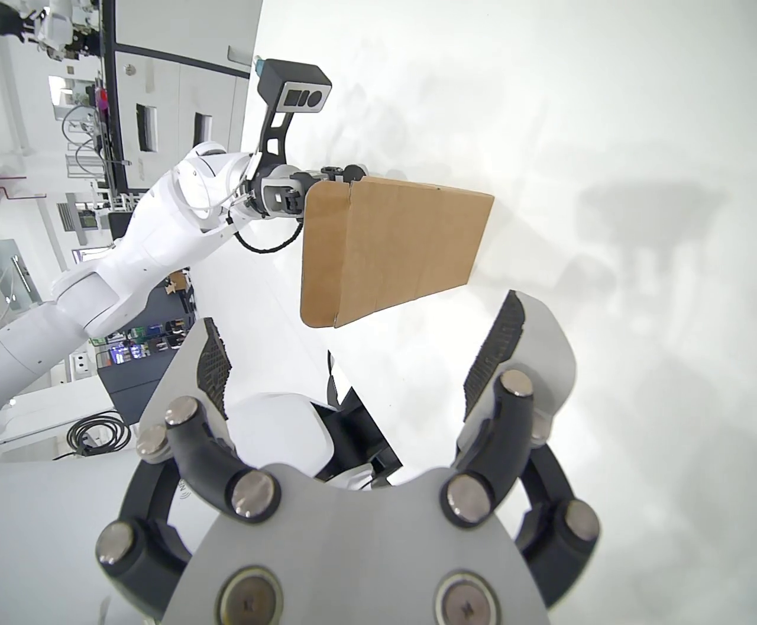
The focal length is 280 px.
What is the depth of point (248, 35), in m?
0.680
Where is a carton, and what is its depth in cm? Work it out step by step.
Location: (401, 243)
Opposite edges: (393, 306), (401, 180)
Size in the image = √((401 - 393)² + (306 - 180)²) = 126 px
Real size ≈ 8.0 cm
Distance = focal length · real size / size in the image = 280 · 8.0 / 126 = 17.8 cm
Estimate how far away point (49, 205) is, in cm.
383.5
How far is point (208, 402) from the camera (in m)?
0.083
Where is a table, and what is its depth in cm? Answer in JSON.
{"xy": [591, 118], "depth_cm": 17.3}
